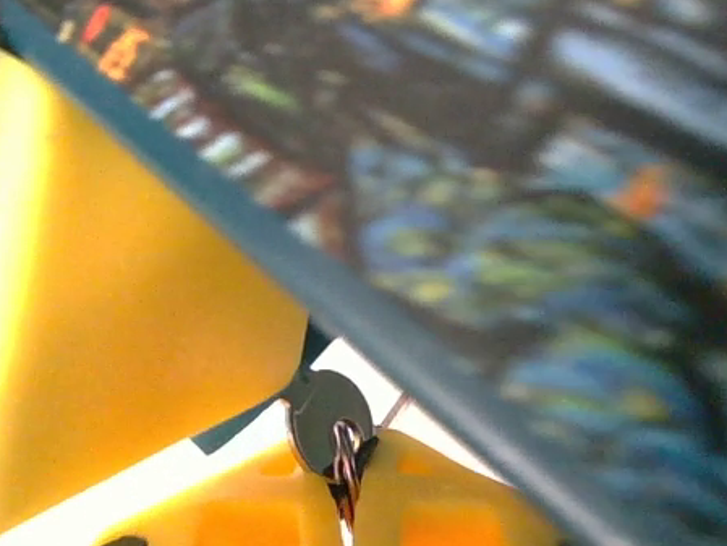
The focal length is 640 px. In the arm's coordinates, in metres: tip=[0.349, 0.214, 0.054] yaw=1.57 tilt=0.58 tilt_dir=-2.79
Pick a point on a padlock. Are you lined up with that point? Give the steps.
Padlock: pixel (332, 405)
Spot straight below the gripper: (394, 410)
Offset right in the picture ≈ -0.001 m
Offset up in the picture ≈ 0.010 m
Picture right, in the arm's axes = (cos(yaw), sin(yaw)) = (cos(1.57), sin(1.57)) = (0.001, 1.000)
Picture up, in the arm's axes = (-sin(yaw), cos(yaw)) = (-1.000, 0.001)
Move = offset right × picture right + offset up × picture up = -0.001 × (0.001, 1.000) + 0.010 × (-1.000, 0.001) = (-0.010, -0.001) m
Goal = tip + move = (0.349, 0.214) + (-0.010, -0.001) = (0.339, 0.213) m
Length of the move = √((-0.010)² + (-0.001)²) = 0.010 m
Lined up (within 0.02 m)? 0.010 < 0.02, so yes
